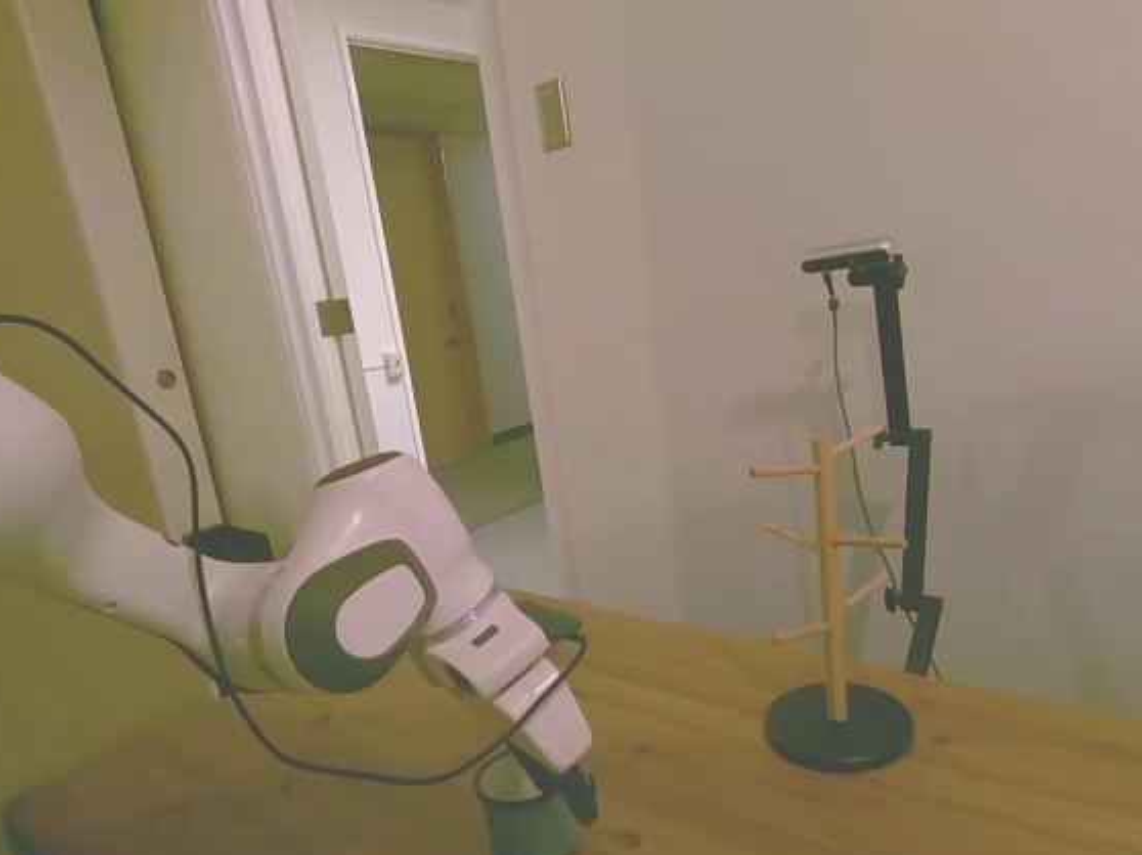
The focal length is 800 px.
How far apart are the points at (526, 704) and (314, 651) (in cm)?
15.2
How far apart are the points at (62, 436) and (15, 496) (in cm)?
4.2
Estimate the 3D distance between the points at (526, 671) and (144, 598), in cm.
26.1
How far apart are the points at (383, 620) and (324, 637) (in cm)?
4.0
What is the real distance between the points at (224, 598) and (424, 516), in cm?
15.2
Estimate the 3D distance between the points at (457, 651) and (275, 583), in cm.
13.5
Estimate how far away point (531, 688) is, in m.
0.567
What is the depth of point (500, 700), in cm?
56.2
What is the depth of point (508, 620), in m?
0.591
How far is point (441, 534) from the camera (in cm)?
57.8
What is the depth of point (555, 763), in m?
0.573
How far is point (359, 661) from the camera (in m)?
0.507
